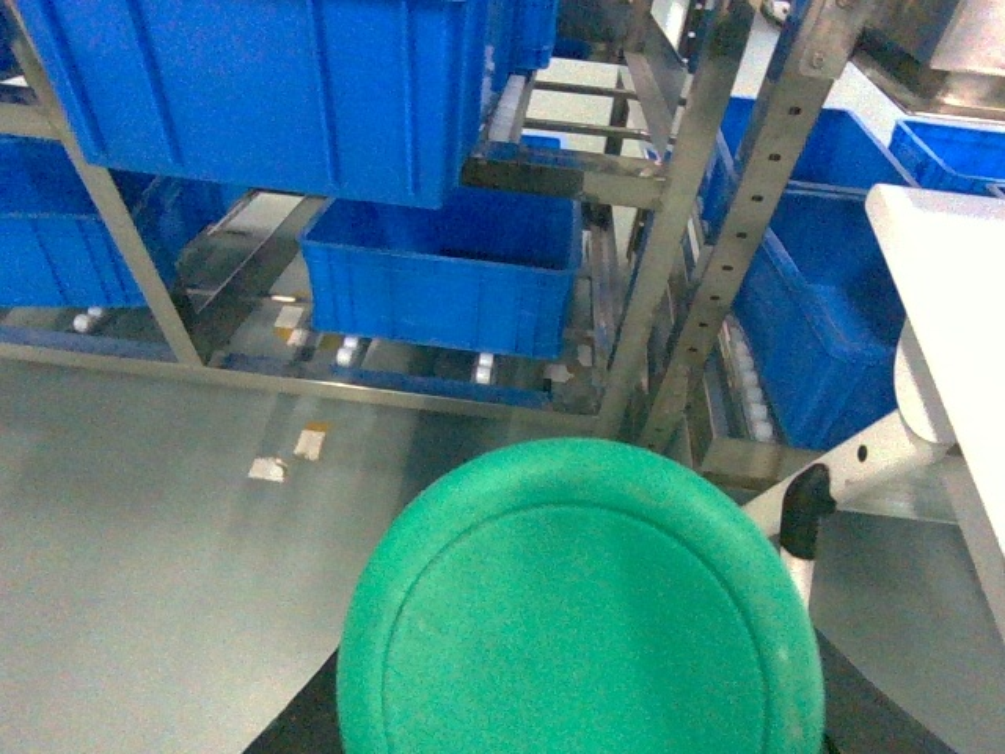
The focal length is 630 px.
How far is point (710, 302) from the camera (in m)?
0.832
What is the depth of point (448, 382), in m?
1.006
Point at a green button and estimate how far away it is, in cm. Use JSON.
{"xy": [581, 614], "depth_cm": 6.5}
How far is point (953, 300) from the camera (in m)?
0.471
